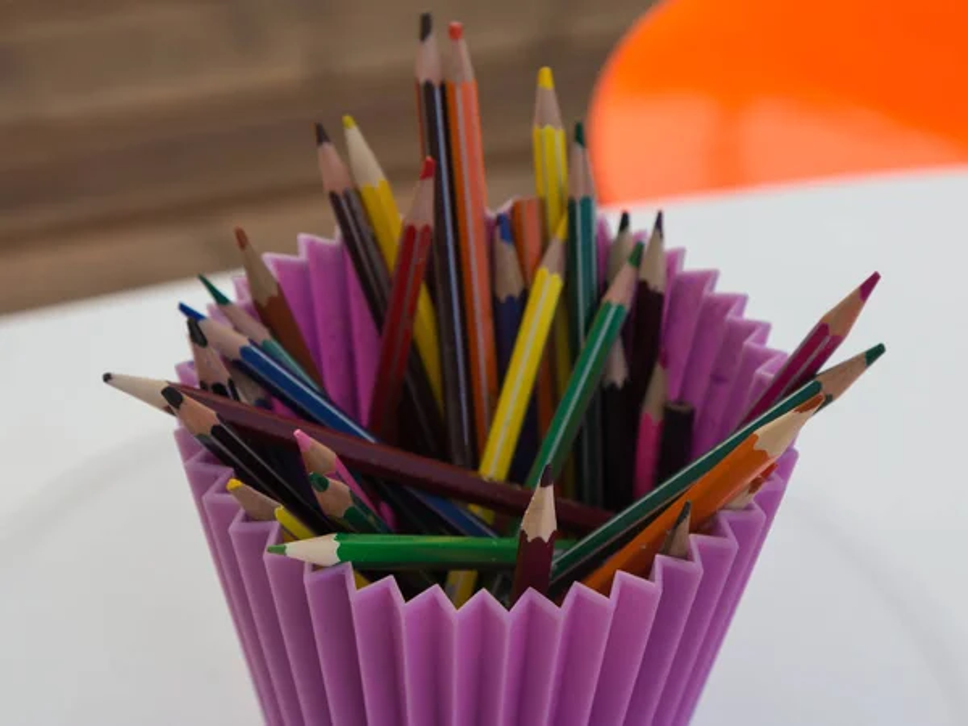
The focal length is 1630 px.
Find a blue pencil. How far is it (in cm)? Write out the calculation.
Position in the image: (326, 417)
Edge pixels: (200, 317), (491, 536)
Span in pixels = sqrt((491 - 200)^2 + (536 - 317)^2) = 364 px
Actual span ≈ 7.8 cm
Distance from the camera = focal length * actual span / span in pixels = 1630 * 7.8 / 364 = 34.9 cm
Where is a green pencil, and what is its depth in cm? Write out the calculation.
Position in the image: (584, 310)
Edge pixels: (578, 123), (591, 504)
Span in pixels = sqrt((591 - 578)^2 + (504 - 123)^2) = 381 px
Actual span ≈ 9.0 cm
Distance from the camera = focal length * actual span / span in pixels = 1630 * 9.0 / 381 = 38.5 cm
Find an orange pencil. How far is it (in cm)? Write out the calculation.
Position in the image: (473, 226)
Edge pixels: (457, 23), (483, 449)
Span in pixels = sqrt((483 - 457)^2 + (449 - 23)^2) = 427 px
Actual span ≈ 9.9 cm
Distance from the camera = focal length * actual span / span in pixels = 1630 * 9.9 / 427 = 37.8 cm
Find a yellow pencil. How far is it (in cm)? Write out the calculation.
Position in the image: (515, 389)
Edge pixels: (457, 605), (560, 237)
Span in pixels = sqrt((560 - 457)^2 + (605 - 237)^2) = 382 px
Actual span ≈ 8.8 cm
Distance from the camera = focal length * actual span / span in pixels = 1630 * 8.8 / 382 = 37.5 cm
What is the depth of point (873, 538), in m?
0.46
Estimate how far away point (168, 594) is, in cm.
44.4
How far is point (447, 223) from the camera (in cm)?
37.6
